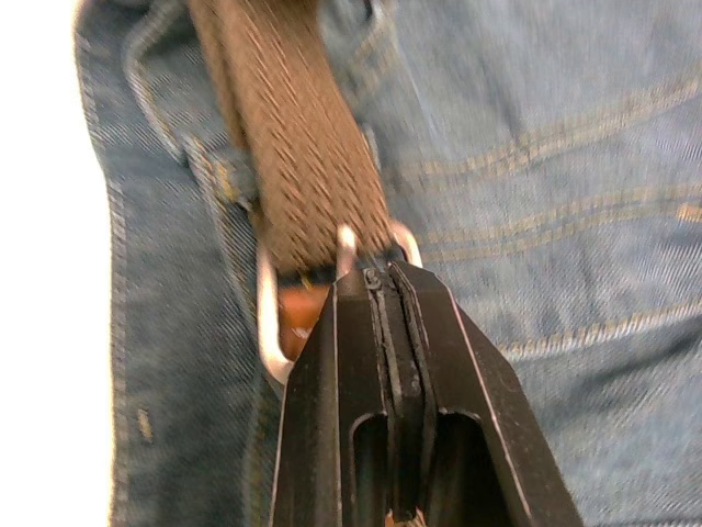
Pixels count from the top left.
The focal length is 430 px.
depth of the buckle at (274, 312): 99 mm
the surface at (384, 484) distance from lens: 60 mm
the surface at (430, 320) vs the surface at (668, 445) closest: The surface at (430, 320)
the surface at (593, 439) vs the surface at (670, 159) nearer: The surface at (593, 439)
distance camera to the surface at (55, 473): 102 mm
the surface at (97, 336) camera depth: 116 mm
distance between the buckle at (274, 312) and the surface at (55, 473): 67 mm
